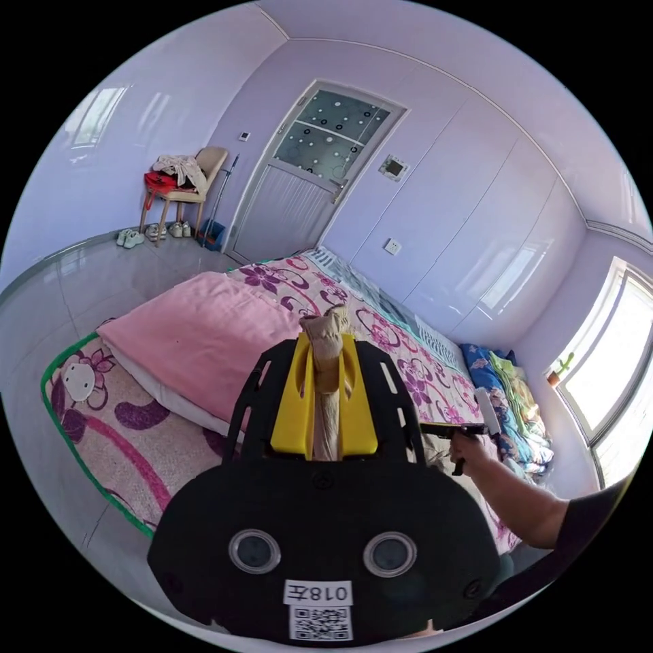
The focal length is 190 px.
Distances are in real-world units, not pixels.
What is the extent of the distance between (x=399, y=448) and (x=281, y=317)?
1.396ft

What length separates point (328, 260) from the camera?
1211 mm

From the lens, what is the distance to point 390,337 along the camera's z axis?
2.714 ft

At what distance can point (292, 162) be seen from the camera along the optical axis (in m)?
1.201

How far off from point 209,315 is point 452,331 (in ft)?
5.822

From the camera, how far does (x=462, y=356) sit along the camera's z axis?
1364mm

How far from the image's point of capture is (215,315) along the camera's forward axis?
339 mm

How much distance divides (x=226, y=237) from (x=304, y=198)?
853 millimetres

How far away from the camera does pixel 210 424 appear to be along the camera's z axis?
0.204 m

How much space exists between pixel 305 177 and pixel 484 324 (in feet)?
6.484

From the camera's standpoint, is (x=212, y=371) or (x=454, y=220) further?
(x=454, y=220)

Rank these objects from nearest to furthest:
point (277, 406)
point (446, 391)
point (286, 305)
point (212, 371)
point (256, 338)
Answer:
point (277, 406) < point (212, 371) < point (256, 338) < point (286, 305) < point (446, 391)

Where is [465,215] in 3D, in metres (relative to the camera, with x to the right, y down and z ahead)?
(1.035, -0.876, 1.053)

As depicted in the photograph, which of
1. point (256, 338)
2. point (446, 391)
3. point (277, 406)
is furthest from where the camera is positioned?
point (446, 391)

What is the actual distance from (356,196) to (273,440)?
1.584 metres

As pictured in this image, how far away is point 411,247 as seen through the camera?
4.247ft

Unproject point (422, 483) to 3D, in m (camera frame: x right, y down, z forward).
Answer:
(0.029, 0.046, 0.042)

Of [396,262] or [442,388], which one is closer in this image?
[442,388]

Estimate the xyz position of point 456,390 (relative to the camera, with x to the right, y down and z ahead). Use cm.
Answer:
(66.3, 30.2, 83.1)

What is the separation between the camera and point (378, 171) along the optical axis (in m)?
1.084

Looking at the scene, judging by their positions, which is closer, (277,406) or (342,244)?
(277,406)

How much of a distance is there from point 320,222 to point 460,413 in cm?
156.9

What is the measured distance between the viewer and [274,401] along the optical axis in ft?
0.252
